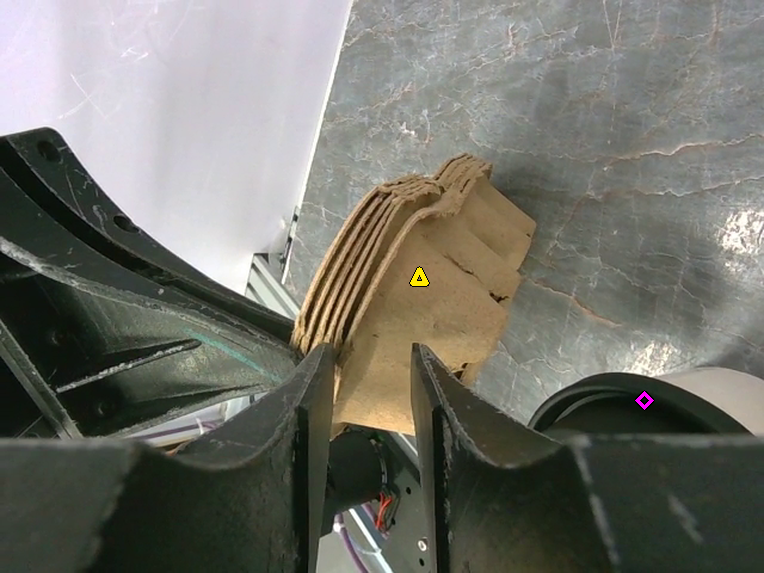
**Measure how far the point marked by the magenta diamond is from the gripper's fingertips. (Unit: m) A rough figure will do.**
0.09

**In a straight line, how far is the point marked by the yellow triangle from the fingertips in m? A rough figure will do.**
0.03

